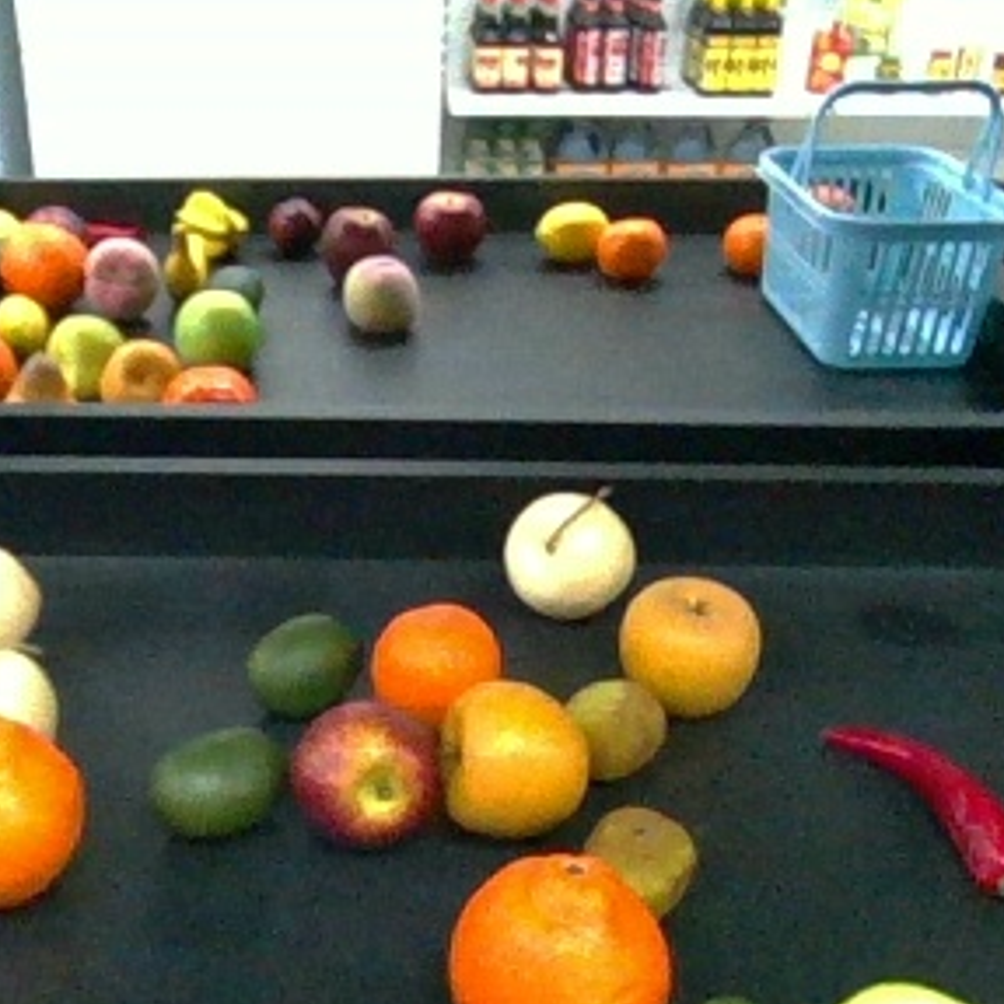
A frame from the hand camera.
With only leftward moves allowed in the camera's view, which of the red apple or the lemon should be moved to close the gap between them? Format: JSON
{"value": "the lemon"}

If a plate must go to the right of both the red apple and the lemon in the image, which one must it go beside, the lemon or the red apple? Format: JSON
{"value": "the lemon"}

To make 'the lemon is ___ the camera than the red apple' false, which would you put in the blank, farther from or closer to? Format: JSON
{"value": "closer to"}

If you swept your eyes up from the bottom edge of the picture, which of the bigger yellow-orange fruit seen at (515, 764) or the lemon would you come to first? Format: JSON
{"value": "the bigger yellow-orange fruit"}

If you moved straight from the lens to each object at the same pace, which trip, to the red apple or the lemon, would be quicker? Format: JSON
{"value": "the red apple"}

